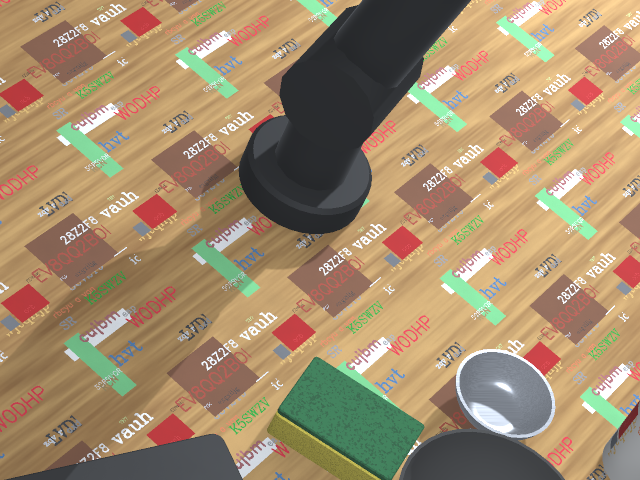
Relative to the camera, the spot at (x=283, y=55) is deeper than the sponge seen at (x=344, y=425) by 0.30 meters.
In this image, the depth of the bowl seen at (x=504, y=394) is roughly 1.73 meters.
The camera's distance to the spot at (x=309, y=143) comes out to 1.73 meters.
